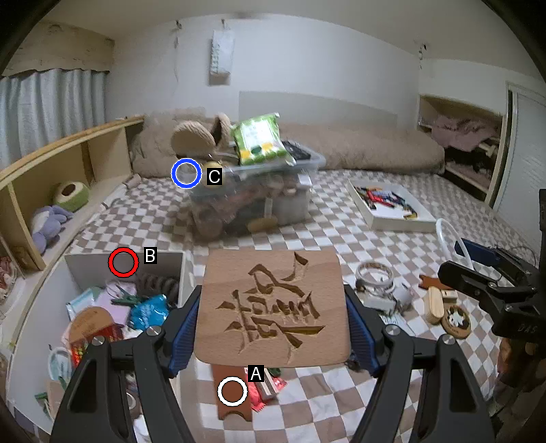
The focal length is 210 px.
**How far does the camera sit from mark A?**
21.5 cm

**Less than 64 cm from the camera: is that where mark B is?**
yes

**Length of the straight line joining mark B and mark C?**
23.6 cm

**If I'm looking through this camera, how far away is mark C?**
42.2 cm

